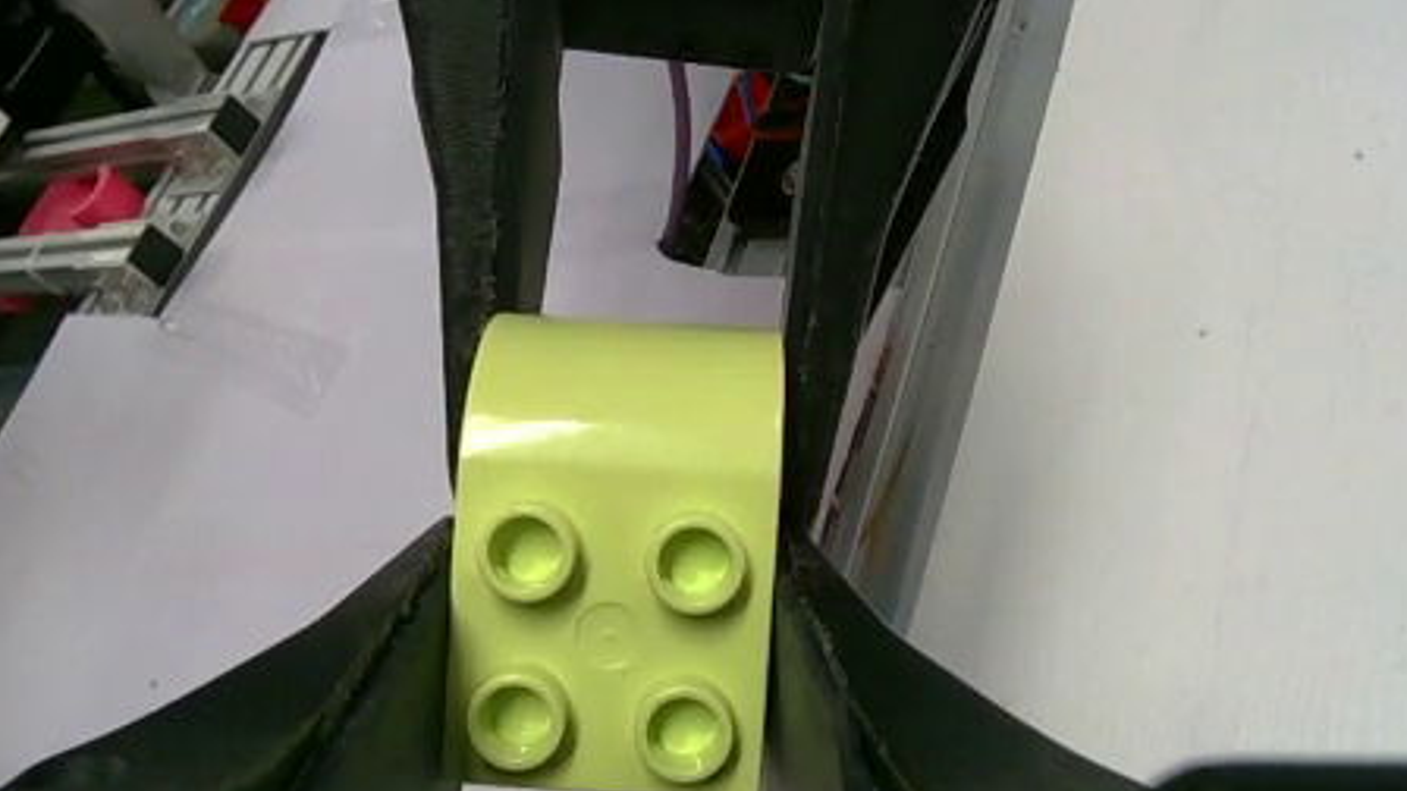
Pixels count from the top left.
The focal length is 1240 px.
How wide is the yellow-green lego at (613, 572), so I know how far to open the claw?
1.2 inches
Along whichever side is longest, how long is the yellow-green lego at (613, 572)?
1.9 inches
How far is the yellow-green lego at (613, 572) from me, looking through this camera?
4.7 inches
